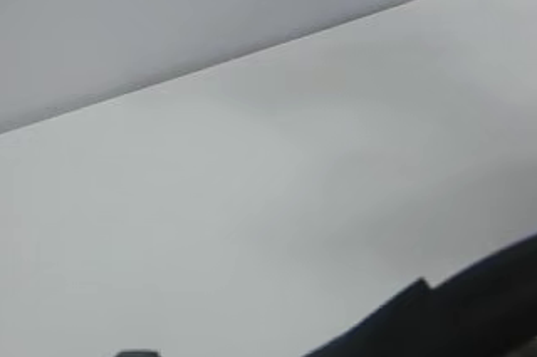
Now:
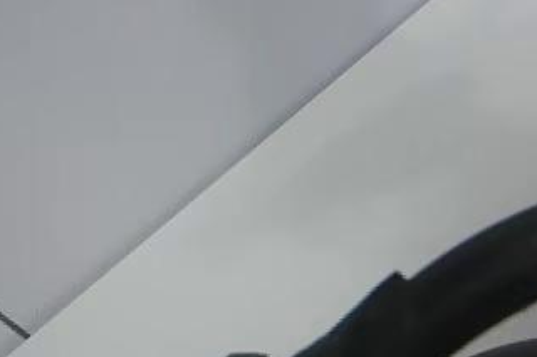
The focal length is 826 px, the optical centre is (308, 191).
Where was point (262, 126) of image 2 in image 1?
[264, 37]
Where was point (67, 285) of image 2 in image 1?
[16, 112]
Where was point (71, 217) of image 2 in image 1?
[53, 42]
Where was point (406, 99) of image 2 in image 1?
[416, 61]
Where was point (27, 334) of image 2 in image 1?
out of view
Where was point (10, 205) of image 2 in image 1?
[2, 1]
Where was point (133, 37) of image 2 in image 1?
out of view
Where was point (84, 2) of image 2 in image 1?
out of view
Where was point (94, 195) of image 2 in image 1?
[86, 30]
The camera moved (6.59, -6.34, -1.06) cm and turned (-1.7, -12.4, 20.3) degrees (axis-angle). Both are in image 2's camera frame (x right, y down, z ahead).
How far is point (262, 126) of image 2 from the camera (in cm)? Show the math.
Match in image 1: (264, 37)
Lens distortion: small
Corrected for the turn = (264, 37) rotated by (1.7, 12.4, -20.3) degrees = (384, 5)
Disparity in x = 384 − 262 = 122 px
Pixels from centre = 384 − 308 = 76 px
Depth = (focal length × move right − pixels from centre × move ahead) / disparity = (826 × 6.59 − 76 × (-1.06)) / 122 = (5443.34 − (-80.56)) / 122 = 5523.9 / 122 = 45.3 cm
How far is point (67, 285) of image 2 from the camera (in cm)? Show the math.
Match in image 1: (16, 112)
Lens distortion: small
Corrected for the turn = (16, 112) rotated by (1.7, 12.4, -20.3) degrees = (189, 163)
Disparity in x = 189 − 67 = 122 px
Pixels from centre = 189 − 308 = -119 px
Depth = (focal length × move right − pixels from centre × move ahead) / disparity = (826 × 6.59 − (-119) × (-1.06)) / 122 = (5443.34 − 126.14) / 122 = 5317.2 / 122 = 43.6 cm
